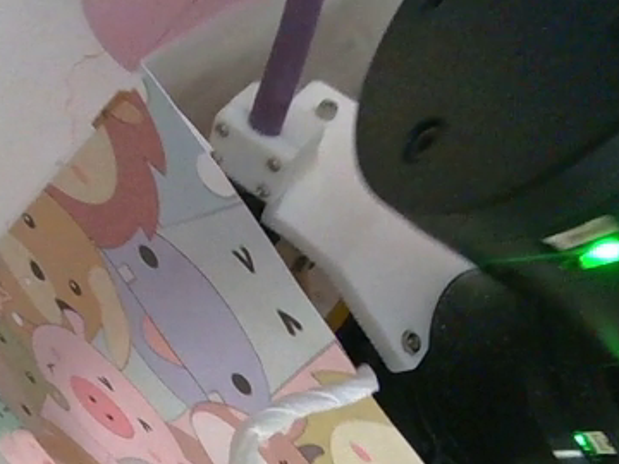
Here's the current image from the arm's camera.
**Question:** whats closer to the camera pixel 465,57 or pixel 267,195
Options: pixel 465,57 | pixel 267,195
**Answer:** pixel 465,57

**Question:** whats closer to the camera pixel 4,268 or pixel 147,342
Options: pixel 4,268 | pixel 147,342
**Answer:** pixel 147,342

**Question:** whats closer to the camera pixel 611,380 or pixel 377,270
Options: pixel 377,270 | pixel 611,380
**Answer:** pixel 611,380

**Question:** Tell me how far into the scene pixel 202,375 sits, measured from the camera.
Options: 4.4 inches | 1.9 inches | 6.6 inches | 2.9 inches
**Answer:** 6.6 inches

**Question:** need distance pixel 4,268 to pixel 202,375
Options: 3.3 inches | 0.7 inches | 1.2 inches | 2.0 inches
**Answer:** 3.3 inches

